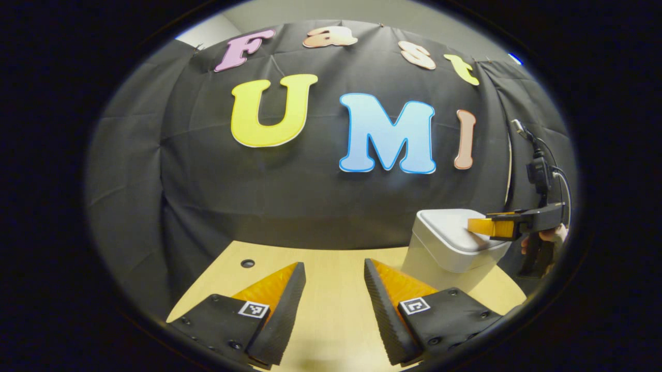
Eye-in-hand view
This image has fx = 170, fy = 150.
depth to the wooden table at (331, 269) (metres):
0.55
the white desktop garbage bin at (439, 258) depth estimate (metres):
0.25
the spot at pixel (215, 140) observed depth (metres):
0.53
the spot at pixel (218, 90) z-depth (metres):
0.47
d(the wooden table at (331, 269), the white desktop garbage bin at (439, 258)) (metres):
0.41
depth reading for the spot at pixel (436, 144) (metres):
0.52
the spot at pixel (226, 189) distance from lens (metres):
0.59
